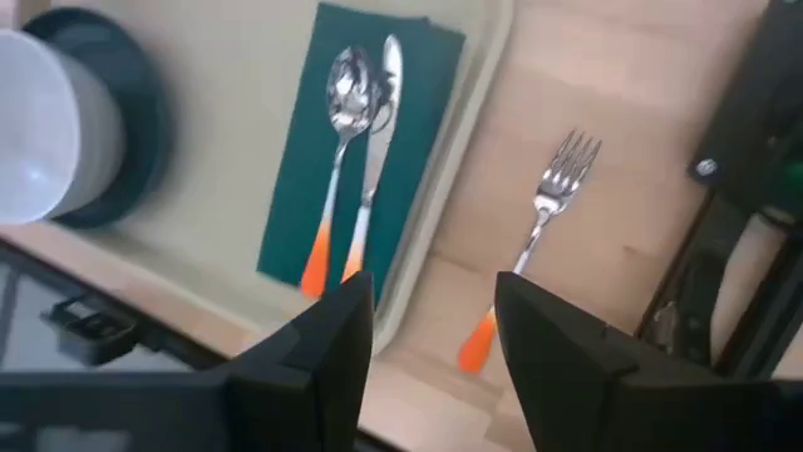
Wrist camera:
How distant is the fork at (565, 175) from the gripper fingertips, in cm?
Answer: Distance is 22.0 cm.
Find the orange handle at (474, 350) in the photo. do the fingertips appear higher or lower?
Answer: In the photo, the fingertips appear higher than the orange handle at (474, 350).
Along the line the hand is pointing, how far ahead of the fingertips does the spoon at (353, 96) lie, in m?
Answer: The spoon at (353, 96) is 0.235 m ahead.
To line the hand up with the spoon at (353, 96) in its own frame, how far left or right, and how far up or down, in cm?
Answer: Move 4.6 cm left and 3.7 cm up.
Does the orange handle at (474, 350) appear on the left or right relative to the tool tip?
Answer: Going by the photo, right.
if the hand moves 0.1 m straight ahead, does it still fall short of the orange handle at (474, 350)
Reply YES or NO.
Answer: YES
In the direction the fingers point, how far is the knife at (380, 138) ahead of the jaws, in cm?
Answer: Still 22.3 cm.
